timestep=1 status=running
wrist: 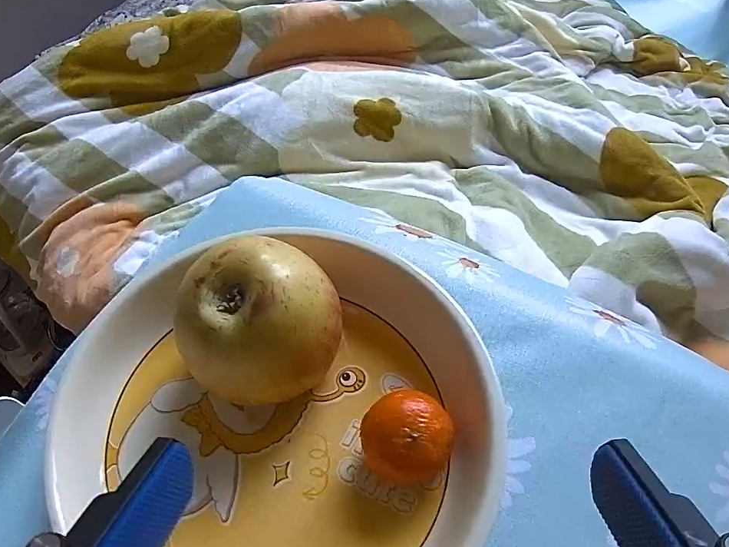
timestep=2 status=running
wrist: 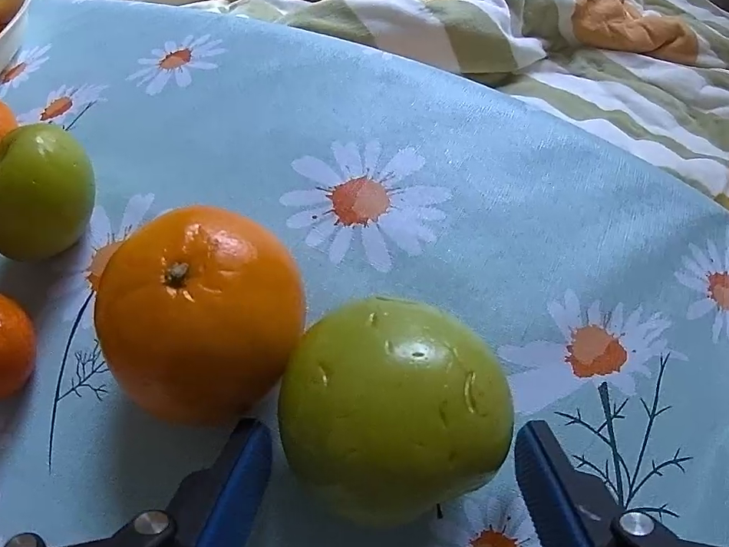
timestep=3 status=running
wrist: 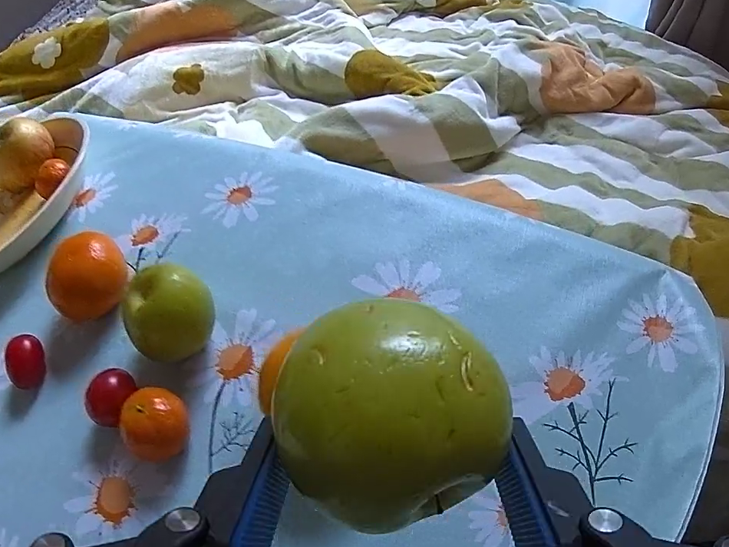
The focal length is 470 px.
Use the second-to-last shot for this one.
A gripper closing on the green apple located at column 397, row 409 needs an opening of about 5.0 cm.
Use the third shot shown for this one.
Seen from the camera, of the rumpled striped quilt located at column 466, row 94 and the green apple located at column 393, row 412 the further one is the rumpled striped quilt.
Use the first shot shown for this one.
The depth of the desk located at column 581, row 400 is 20.7 cm.
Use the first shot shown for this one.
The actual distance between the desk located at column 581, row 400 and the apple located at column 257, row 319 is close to 14.9 cm.
